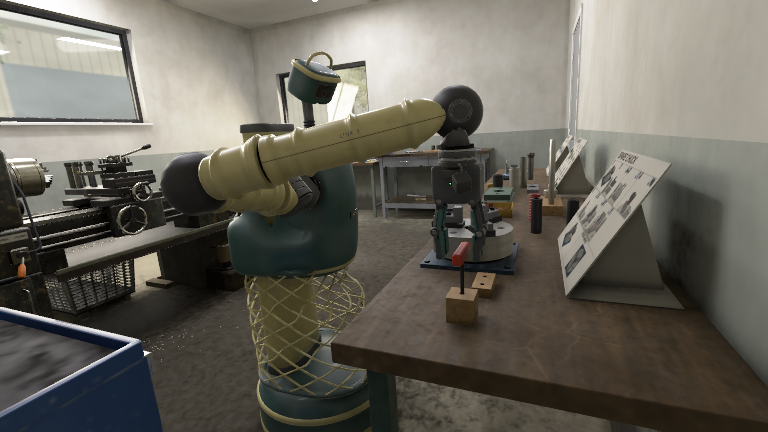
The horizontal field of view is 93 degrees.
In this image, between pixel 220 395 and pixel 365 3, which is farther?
pixel 365 3

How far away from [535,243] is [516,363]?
0.62 metres

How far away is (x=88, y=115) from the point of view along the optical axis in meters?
5.48

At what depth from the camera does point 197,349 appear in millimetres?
2130

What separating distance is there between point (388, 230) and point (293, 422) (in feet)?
10.76

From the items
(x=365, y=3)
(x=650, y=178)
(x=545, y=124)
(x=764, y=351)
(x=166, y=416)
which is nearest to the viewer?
(x=764, y=351)

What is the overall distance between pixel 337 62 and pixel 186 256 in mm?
3791

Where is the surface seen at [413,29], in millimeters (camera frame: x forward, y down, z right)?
(5034, -2561, 405)

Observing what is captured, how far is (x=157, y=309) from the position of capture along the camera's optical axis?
270.1 cm

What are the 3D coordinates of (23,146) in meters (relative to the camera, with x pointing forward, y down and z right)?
(3.444, -0.653, -3.387)

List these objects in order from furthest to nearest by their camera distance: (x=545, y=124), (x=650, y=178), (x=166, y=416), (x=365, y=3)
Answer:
(x=365, y=3) > (x=545, y=124) > (x=166, y=416) > (x=650, y=178)

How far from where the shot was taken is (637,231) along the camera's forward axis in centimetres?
73.3

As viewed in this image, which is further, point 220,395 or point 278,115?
point 278,115

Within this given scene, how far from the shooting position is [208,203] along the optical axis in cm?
64.6

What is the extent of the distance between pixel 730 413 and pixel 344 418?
1188 mm

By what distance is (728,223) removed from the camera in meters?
0.58

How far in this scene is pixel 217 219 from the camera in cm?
306.7

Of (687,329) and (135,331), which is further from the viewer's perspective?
(135,331)

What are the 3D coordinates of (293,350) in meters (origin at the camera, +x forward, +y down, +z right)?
(1.498, 0.549, -0.370)

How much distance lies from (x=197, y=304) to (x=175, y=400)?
3.725 feet

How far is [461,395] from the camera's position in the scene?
1.62 meters

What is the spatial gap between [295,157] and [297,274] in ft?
2.60

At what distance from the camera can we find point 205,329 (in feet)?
7.74
